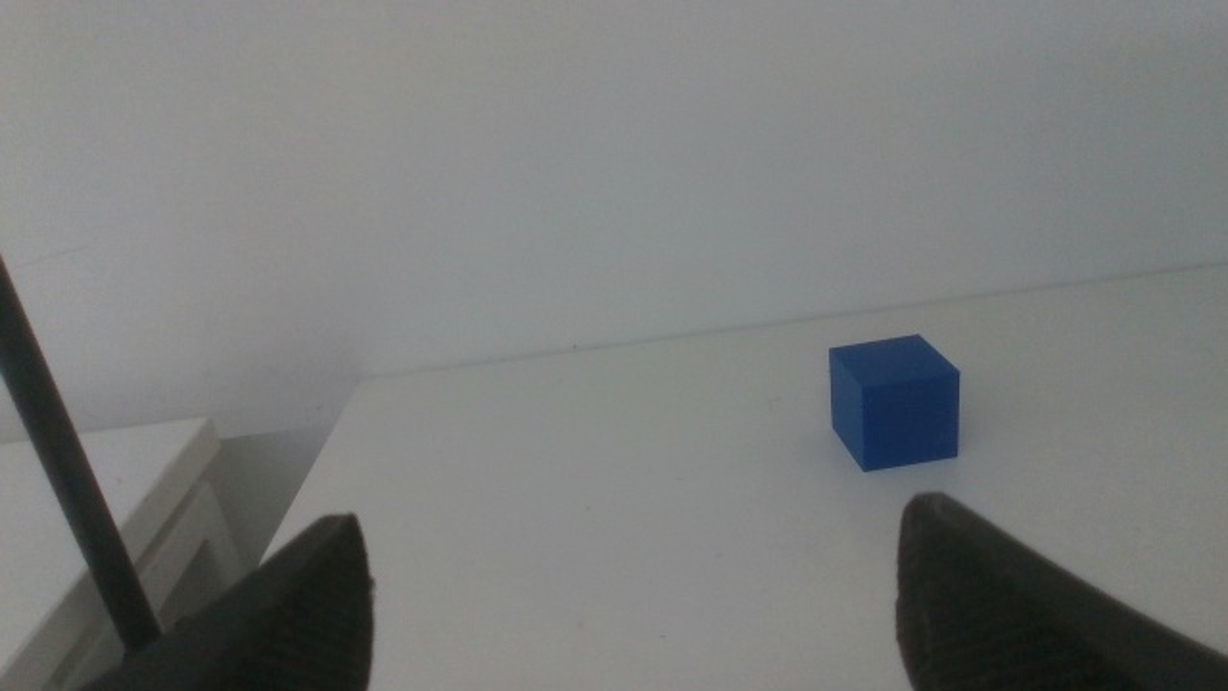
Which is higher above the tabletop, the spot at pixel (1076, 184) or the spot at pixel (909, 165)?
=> the spot at pixel (909, 165)
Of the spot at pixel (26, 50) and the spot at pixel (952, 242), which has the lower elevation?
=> the spot at pixel (952, 242)
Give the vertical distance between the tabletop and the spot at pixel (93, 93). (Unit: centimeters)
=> 21.9 cm
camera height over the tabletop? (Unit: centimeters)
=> 25.0 cm
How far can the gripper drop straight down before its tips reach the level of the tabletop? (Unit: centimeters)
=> 17.4 cm
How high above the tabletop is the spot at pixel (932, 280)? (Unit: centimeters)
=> 1.7 cm
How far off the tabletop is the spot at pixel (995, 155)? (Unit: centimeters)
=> 10.1 cm
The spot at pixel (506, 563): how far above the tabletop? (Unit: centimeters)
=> 0.0 cm
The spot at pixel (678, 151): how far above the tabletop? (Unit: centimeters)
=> 13.4 cm
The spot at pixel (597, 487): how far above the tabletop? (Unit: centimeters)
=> 0.0 cm
